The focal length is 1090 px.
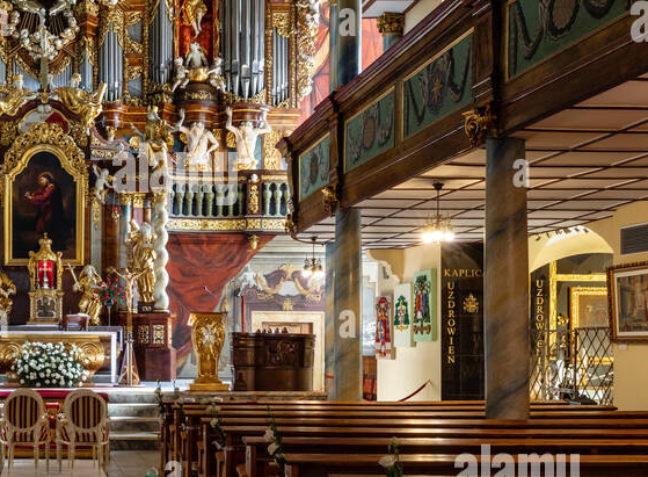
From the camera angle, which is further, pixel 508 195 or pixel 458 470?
pixel 508 195

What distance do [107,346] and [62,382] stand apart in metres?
3.95

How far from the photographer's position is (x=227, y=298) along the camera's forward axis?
20.9 m

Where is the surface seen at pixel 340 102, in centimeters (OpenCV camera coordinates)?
(16, -151, 1222)

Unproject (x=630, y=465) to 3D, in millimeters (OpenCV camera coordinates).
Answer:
(1503, 1132, 5681)

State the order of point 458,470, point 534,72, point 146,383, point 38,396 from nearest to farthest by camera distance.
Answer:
1. point 458,470
2. point 534,72
3. point 38,396
4. point 146,383

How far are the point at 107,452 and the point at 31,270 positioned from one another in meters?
7.18

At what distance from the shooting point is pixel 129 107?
20.3m

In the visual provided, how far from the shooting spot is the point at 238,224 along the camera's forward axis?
19938 millimetres

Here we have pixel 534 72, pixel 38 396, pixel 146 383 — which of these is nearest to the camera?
pixel 534 72

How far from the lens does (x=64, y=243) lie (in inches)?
779

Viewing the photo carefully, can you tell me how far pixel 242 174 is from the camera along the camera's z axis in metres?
20.3

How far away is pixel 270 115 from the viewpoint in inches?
813

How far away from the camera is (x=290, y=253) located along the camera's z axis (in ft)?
68.6

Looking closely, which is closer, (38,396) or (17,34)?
(38,396)

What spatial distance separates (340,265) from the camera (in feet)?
40.9

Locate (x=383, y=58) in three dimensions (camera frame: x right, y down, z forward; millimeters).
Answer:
(542, -1704, 10448)

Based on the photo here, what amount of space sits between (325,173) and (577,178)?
3.57 meters

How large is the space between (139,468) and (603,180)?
6.05m

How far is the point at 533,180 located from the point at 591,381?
379 inches

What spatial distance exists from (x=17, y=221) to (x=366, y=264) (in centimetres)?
667

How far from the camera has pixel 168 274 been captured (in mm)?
20002
